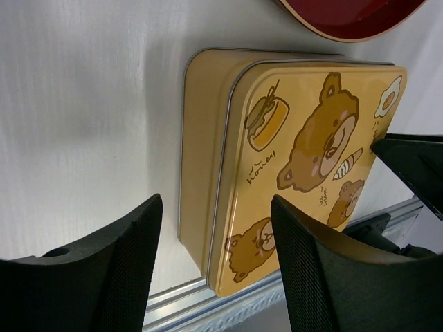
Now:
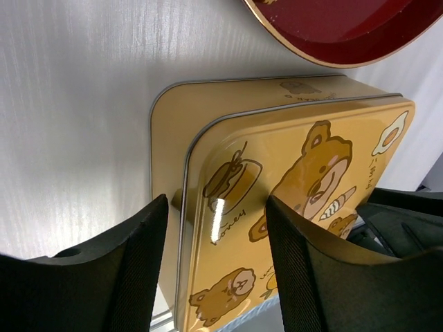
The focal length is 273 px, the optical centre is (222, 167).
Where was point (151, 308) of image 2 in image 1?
on the gripper
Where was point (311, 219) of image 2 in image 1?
[326, 177]
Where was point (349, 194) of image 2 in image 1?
[357, 155]
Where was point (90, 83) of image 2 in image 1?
[139, 40]
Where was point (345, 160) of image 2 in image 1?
[353, 117]
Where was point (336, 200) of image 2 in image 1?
[346, 160]
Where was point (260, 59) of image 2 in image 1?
[274, 33]
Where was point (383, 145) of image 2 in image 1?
[383, 108]
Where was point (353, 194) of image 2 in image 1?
[360, 157]
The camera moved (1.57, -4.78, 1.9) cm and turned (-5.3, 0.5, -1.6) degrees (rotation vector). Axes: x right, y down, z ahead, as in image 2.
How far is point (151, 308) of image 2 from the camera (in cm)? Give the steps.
In image 1: it moves with the camera, so can't triangulate
Depth ≈ 11.0 cm
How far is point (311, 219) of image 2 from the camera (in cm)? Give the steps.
In image 1: (326, 177)
Lens distortion: small
Corrected for the turn = (326, 177) rotated by (5.3, -0.5, 1.6) degrees = (323, 155)
Disparity in y = 155 - 219 = -64 px
Pixels from centre = 155 - 167 = -12 px
Depth = (focal length * move down - pixels from centre * move ahead) / disparity = (273 * (-4.78) - (-12) * 1.9) / (-64) = (-1304.94 - (-22.8)) / (-64) = -1282.14 / (-64) = 20.0 cm
